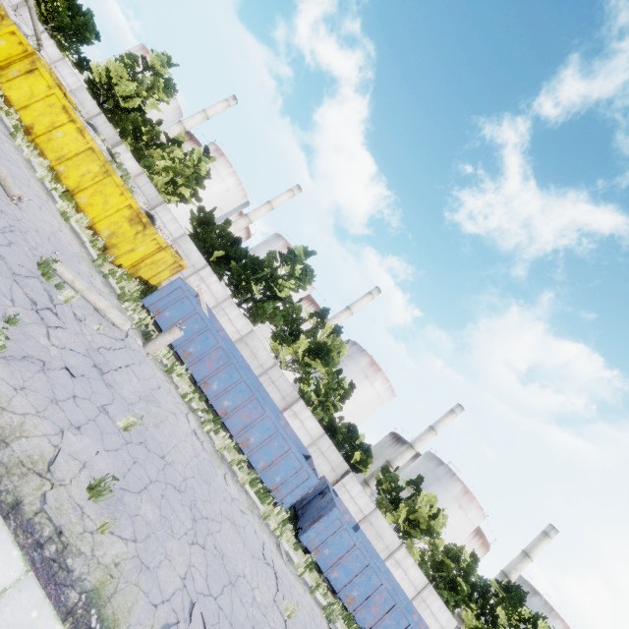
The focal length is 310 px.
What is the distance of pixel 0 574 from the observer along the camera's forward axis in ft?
11.4

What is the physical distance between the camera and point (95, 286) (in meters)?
11.5

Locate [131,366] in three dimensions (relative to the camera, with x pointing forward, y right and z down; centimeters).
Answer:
(971, -566, 159)

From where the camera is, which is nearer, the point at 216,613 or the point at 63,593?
the point at 63,593

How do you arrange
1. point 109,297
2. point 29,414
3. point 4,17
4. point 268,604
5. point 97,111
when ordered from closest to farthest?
1. point 29,414
2. point 268,604
3. point 109,297
4. point 4,17
5. point 97,111

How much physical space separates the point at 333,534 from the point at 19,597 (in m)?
13.1

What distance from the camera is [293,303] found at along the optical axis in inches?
1034

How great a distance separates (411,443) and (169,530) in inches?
2091

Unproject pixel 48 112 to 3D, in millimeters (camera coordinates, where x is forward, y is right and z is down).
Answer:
(15953, -13485, -10245)

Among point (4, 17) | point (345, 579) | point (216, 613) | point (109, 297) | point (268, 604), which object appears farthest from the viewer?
point (4, 17)

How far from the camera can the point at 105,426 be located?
6848mm

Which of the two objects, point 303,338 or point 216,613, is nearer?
point 216,613

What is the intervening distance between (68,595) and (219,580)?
4.04m

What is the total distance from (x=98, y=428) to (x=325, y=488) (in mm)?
13278

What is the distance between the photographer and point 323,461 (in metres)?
21.2

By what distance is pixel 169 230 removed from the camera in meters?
22.9

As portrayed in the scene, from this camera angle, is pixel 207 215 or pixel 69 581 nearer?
pixel 69 581

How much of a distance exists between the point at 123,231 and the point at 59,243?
457 cm

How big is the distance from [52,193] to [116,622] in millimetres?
15994

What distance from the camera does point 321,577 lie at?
42.1 feet

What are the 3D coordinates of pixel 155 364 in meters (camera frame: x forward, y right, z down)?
(11.95, -6.03, 1.89)

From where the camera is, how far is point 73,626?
3811 mm

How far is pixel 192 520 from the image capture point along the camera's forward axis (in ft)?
24.9
